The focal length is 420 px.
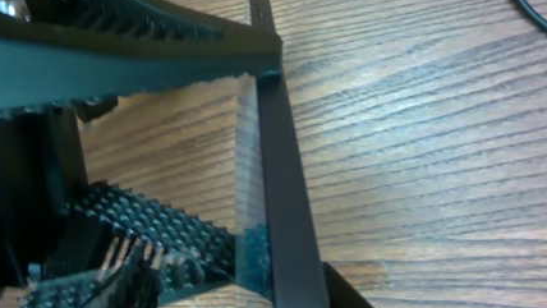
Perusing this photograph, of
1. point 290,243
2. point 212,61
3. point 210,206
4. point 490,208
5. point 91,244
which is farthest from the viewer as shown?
point 210,206

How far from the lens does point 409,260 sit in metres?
0.255

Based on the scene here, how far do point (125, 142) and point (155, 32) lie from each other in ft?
0.669

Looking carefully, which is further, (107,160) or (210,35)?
(107,160)

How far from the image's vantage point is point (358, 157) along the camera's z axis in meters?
0.265

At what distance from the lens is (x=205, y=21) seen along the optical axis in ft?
0.351

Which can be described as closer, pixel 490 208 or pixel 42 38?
pixel 42 38

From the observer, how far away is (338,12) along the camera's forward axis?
273 mm

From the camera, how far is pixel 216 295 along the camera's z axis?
0.276m

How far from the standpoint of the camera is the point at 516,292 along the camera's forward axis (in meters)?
0.245

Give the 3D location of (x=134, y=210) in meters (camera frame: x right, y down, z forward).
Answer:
(-0.055, 0.022, 0.163)

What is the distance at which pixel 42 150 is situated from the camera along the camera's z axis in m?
0.140

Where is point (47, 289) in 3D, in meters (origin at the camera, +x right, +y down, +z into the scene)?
(-0.075, 0.045, 0.134)

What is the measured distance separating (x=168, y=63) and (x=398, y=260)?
0.210m

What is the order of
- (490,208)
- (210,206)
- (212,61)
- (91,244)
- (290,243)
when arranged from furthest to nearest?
(210,206), (490,208), (91,244), (212,61), (290,243)

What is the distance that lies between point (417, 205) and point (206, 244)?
15.3 cm

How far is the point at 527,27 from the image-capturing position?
25.2 centimetres

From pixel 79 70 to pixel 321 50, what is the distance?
0.211m

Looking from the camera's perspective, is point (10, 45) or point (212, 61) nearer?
point (10, 45)

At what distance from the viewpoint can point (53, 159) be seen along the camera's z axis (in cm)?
14.4

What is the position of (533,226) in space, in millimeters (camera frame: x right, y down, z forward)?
(144, 40, 245)

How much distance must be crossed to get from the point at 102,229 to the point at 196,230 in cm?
3.6

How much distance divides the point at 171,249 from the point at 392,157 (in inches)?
6.30
